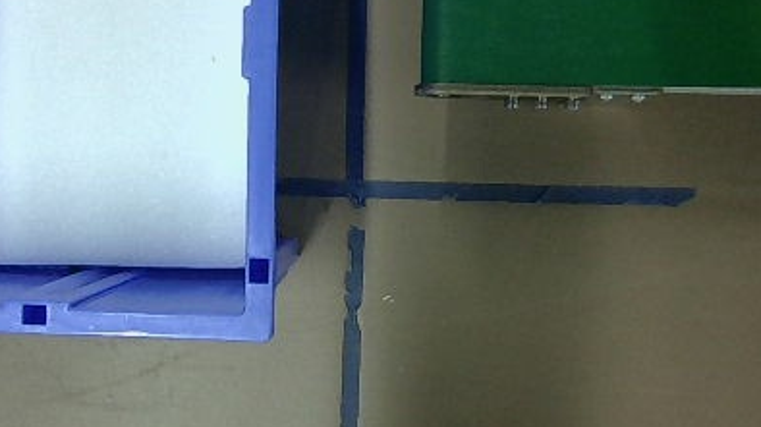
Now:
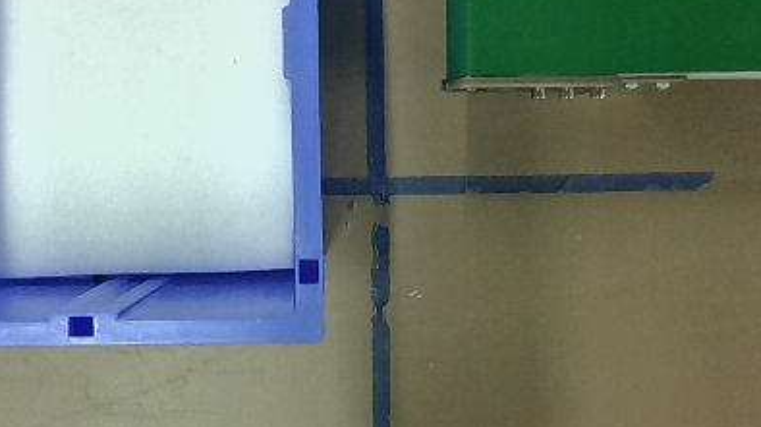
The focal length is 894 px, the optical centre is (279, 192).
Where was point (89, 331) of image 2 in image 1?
[42, 320]
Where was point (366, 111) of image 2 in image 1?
[346, 113]
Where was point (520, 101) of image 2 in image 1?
[501, 109]
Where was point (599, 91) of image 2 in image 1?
[574, 102]
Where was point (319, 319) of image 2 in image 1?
[268, 319]
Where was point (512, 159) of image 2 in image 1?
[491, 167]
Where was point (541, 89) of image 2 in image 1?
[514, 98]
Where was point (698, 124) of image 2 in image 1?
[682, 139]
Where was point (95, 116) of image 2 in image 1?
[74, 109]
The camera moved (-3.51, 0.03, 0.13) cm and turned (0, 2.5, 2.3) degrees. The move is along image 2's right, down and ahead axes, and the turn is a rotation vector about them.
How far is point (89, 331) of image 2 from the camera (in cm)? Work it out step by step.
Same point in image 1: (42, 320)
Lens distortion: small
Corrected for the turn = (42, 320) rotated by (0, -2.5, -2.3) degrees = (5, 332)
Disparity in x = 5 − 89 = -84 px
Pixels from centre = 5 − 279 = -274 px
Depth = (focal length × move right − pixels from centre × move ahead) / disparity = (894 × (-3.51) − (-274) × 0.13) / (-84) = (-3137.94 − (-35.62)) / (-84) = -3102.32 / (-84) = 36.9 cm
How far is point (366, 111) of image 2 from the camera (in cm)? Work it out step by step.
Same point in image 1: (346, 113)
Lens distortion: small
Corrected for the turn = (346, 113) rotated by (0, -2.5, -2.3) degrees = (304, 111)
Disparity in x = 304 − 366 = -62 px
Pixels from centre = 304 − 279 = 25 px
Depth = (focal length × move right − pixels from centre × move ahead) / disparity = (894 × (-3.51) − 25 × 0.13) / (-62) = (-3137.94 − 3.25) / (-62) = -3141.19 / (-62) = 50.7 cm
